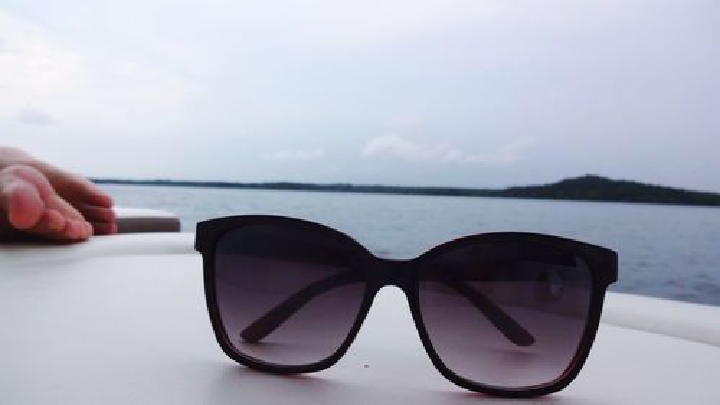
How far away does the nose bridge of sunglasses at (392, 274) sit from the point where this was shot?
0.227 m
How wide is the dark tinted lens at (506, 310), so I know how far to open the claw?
0.056 m
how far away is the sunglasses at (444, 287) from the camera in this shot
0.226 m
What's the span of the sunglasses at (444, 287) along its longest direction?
0.134 m
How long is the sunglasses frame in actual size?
0.137 m
